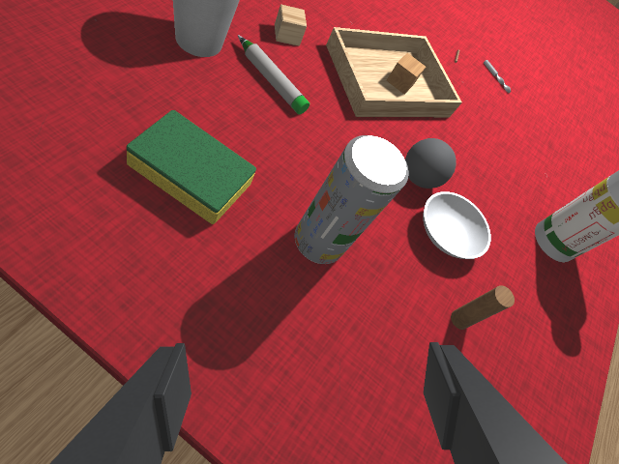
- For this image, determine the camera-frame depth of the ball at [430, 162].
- 48.0cm.
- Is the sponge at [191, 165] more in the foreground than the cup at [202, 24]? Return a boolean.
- True
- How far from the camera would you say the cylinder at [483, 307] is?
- 40.7cm.
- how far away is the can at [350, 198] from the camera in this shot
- 33.6cm.
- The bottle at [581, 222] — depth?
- 49.2cm.
